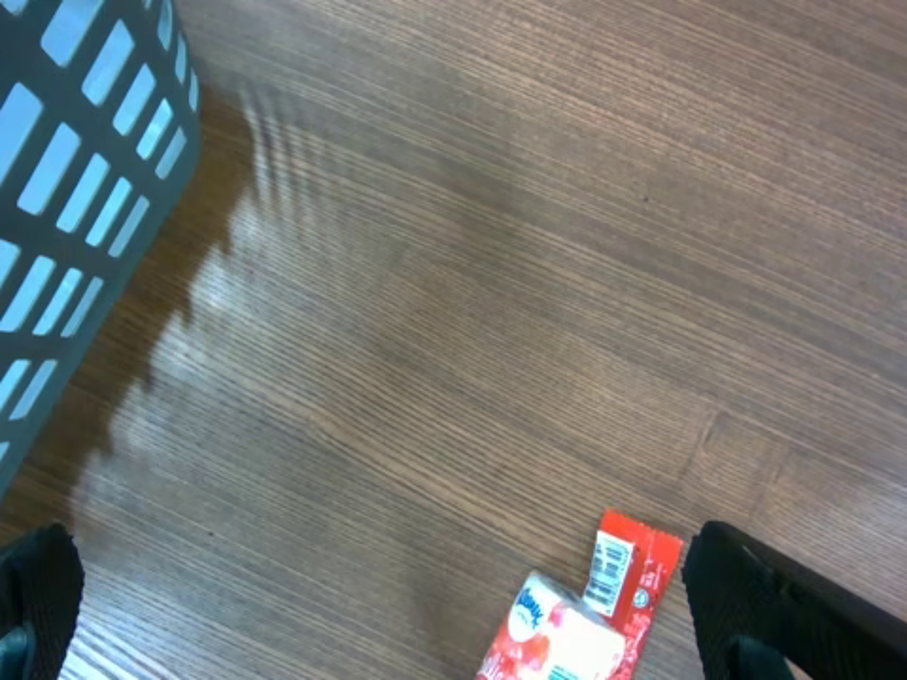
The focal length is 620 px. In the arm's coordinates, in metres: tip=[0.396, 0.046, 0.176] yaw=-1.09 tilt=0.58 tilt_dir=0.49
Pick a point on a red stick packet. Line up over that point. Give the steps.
Red stick packet: pixel (635, 560)
Going straight down, the gripper lands at: (388, 467)
Error right in the picture ≈ 0.109 m
Error up in the picture ≈ -0.040 m
Picture right, in the arm's axes = (cos(yaw), sin(yaw)) = (cos(-1.09), sin(-1.09)) = (0.462, -0.887)
Picture up, in the arm's axes = (-sin(yaw), cos(yaw)) = (0.887, 0.462)
Move = error right × picture right + error up × picture up = 0.109 × (0.462, -0.887) + (-0.040) × (0.887, 0.462) = (0.015, -0.115) m
New position = tip + move = (0.396, 0.046) + (0.015, -0.115) = (0.411, -0.069) m
Length of the move = √(0.015² + (-0.115)²) = 0.116 m
Already lined up (within 0.02 m)? 0.116 ≥ 0.02, so no
